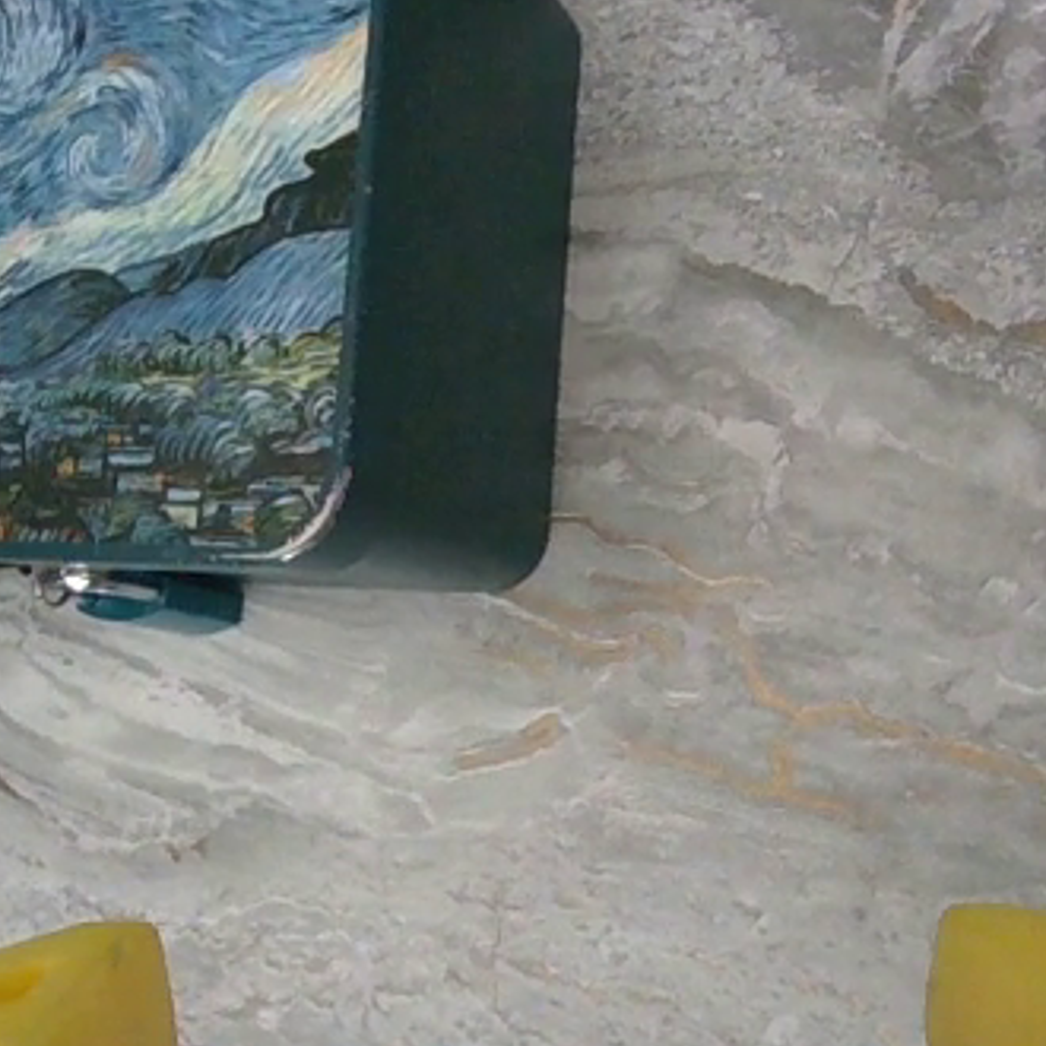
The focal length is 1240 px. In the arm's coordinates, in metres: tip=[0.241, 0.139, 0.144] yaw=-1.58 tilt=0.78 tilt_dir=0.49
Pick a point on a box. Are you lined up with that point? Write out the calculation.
Box: at (122, 220)
Where the gripper would land if it went straight down: (879, 858)
Error right in the picture: about -0.099 m
Error up in the picture: about 0.103 m
Picture right, in the arm's axes = (cos(yaw), sin(yaw)) = (cos(-1.58), sin(-1.58)) = (-0.009, -1.000)
Picture up, in the arm's axes = (-sin(yaw), cos(yaw)) = (1.000, -0.009)
Move = error right * picture right + error up * picture up = -0.099 * (-0.009, -1.000) + 0.103 * (1.000, -0.009) = (0.104, 0.098) m
New position = tip + move = (0.241, 0.139) + (0.104, 0.098) = (0.345, 0.237) m
Length of the move = sqrt(0.104^2 + 0.098^2) = 0.143 m
Lined up (within 0.02 m)? 0.143 >= 0.02, so no
